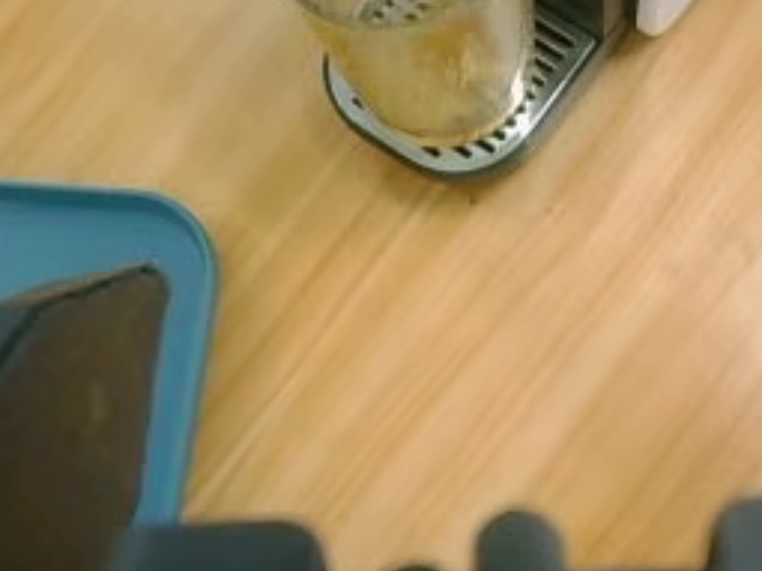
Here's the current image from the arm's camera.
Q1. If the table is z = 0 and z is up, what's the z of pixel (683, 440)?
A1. 0.0 cm

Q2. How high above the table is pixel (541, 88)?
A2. 2.5 cm

